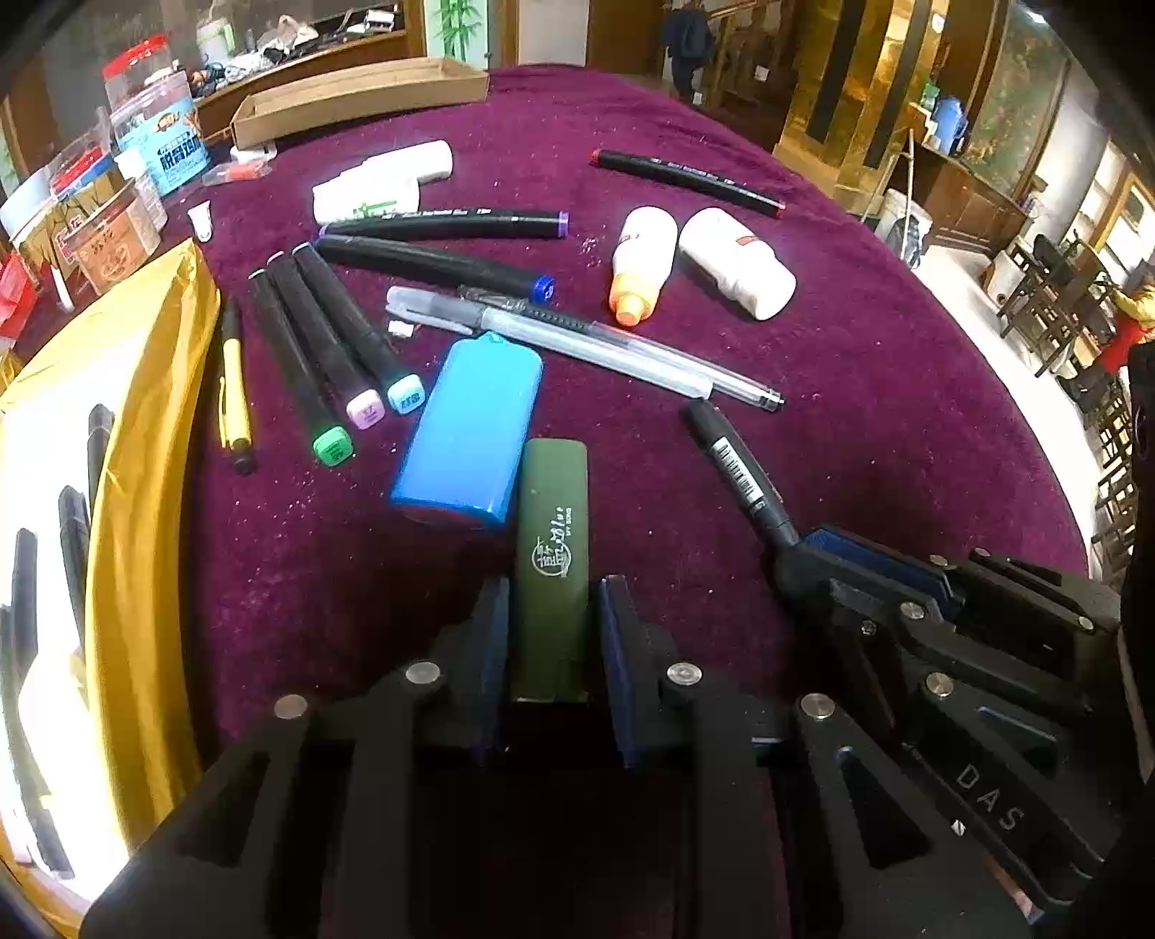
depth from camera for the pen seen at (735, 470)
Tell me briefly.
About 14.4 cm from the camera.
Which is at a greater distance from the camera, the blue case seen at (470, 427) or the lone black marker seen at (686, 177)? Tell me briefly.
It would be the lone black marker.
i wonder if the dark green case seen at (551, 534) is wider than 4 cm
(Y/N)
N
